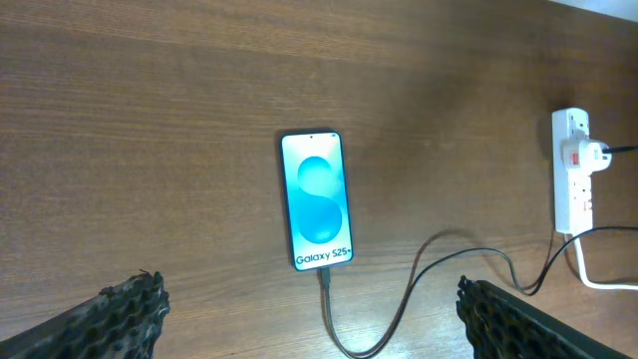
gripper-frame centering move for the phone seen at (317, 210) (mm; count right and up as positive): [-2, -128]
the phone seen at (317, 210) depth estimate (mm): 382
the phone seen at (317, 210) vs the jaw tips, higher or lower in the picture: higher
